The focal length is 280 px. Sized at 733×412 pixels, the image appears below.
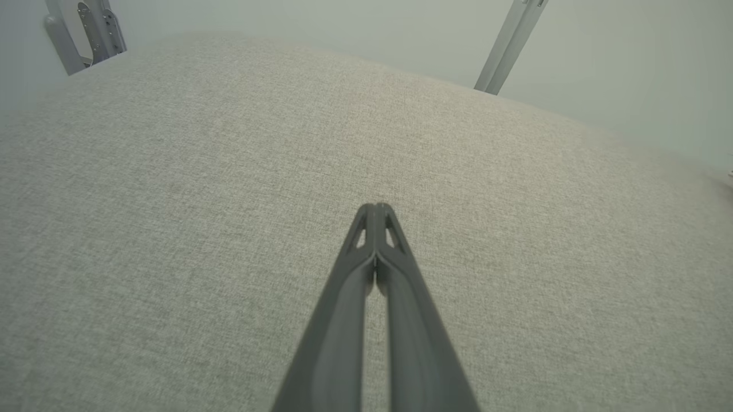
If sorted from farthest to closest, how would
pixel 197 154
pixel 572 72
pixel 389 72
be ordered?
pixel 572 72 > pixel 389 72 > pixel 197 154

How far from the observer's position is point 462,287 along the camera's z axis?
0.17 m

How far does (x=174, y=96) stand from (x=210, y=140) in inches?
3.05

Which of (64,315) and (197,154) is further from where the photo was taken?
(197,154)

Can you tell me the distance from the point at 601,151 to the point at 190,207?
42.5 centimetres

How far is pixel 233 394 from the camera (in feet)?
0.39

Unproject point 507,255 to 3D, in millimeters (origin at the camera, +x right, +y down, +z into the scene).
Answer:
(93, 41, 187)

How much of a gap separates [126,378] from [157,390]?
0.048ft

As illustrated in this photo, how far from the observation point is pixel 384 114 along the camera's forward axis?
28.2 centimetres

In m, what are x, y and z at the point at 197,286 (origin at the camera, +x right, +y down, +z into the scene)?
(-0.088, 0.047, 0.139)

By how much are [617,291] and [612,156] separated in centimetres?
21.9

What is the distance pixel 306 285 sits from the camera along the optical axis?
0.15 m

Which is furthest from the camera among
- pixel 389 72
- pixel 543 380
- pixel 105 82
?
pixel 389 72

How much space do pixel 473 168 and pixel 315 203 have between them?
0.14 metres

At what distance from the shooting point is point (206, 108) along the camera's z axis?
0.24 m

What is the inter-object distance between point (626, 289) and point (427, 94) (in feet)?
0.89

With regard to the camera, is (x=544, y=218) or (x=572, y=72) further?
(x=572, y=72)

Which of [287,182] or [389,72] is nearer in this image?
[287,182]

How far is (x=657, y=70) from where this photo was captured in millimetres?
633

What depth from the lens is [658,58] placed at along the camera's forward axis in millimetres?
617

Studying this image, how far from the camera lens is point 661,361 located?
0.16m

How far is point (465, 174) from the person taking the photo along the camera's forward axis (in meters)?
0.24

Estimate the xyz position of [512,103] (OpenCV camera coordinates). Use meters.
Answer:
(0.203, -0.130, 0.395)
